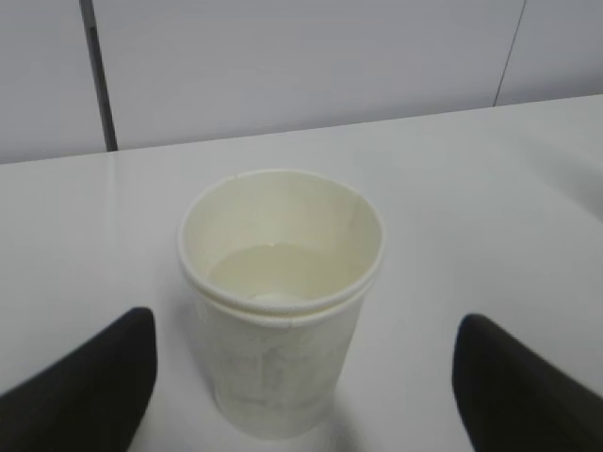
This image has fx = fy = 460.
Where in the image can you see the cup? (283, 320)
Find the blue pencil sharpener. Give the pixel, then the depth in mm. I can't spot any blue pencil sharpener.
